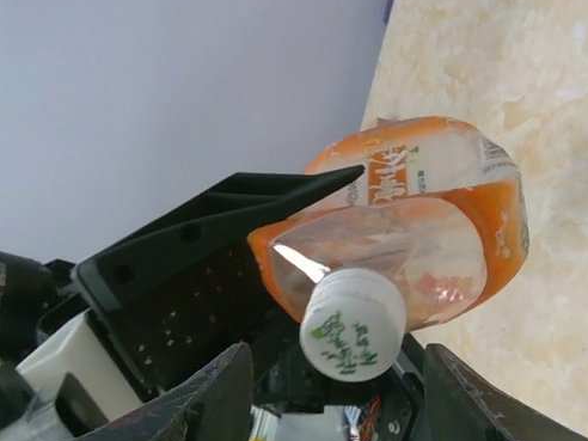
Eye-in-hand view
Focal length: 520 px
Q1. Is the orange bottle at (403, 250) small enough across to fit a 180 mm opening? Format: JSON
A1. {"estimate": true}

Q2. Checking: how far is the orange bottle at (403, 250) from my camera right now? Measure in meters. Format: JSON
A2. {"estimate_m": 0.182}

